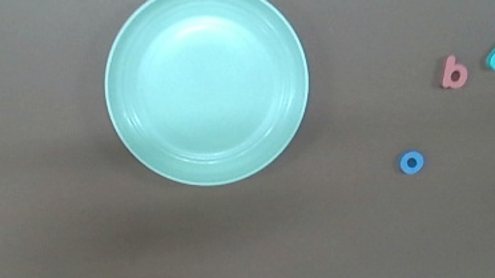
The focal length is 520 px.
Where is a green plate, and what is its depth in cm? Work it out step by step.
Location: (206, 73)
Opposite edges: (105, 83), (308, 83)
Size in pixels = 308 − 105 = 203 px
True size ≈ 19.6 cm
Depth = focal length × true size ÷ size in pixels = 520 × 19.6 ÷ 203 = 50.2 cm
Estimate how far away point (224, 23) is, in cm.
50.5
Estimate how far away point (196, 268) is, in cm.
57.4
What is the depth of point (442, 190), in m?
0.56
